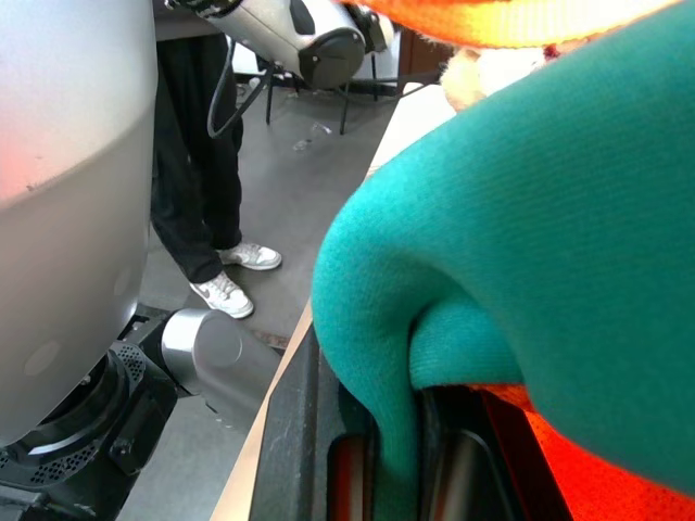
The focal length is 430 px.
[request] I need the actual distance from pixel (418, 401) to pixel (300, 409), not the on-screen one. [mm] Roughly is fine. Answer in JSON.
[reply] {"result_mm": 18}
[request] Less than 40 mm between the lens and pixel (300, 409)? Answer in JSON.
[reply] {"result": false}
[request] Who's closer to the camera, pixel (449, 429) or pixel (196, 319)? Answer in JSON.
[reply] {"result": "pixel (449, 429)"}
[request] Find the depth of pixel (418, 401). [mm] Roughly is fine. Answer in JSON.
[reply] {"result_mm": 66}
